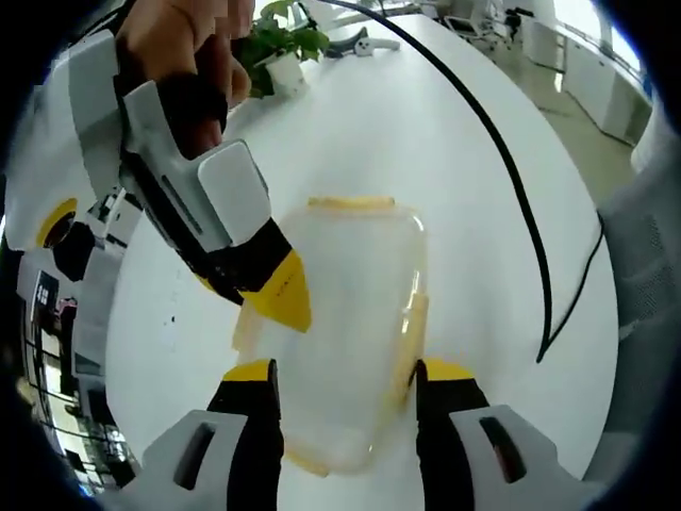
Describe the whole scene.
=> A clear container with yellowish clips around its edges sits on a white table, between two yellow-tipped gripper fingers at the bottom of the view. Another yellow-tipped gripper, with a person's hand at it, reaches in from the upper left. A potted plant and a black cable are also on the table, with an office-like room behind.
What's the length of the vector from the white desk near column 468, row 160 to the surface at column 356, row 364?
=> 9.6 inches
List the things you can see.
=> There's a clear container with yellowish clips, a white table, yellow-tipped grippers, a hand, a potted plant, a black cable, and chairs and cabinets in the background.
The surface at column 490, row 108 from the surface at column 334, row 83, distance?
=> 13.5 inches
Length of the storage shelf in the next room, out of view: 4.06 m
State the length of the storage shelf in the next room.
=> The storage shelf in the next room is 4.06 m long.
